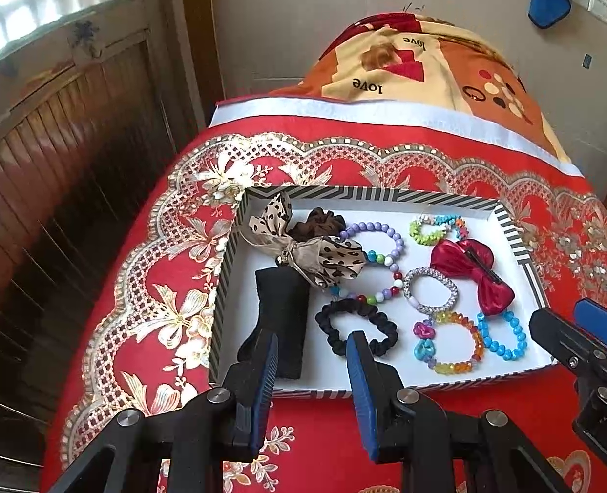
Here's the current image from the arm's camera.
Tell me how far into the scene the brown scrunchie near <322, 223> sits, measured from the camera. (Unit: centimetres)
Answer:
around 31.5 cm
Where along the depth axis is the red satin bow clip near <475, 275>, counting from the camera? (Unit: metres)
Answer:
around 0.284 m
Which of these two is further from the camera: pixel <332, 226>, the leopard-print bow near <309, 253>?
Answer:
pixel <332, 226>
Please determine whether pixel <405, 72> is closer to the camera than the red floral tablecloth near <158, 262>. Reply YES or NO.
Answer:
NO
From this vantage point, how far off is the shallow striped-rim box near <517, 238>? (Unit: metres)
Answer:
around 0.294 m
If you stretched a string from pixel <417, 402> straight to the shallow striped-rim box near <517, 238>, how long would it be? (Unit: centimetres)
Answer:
around 31.9 cm
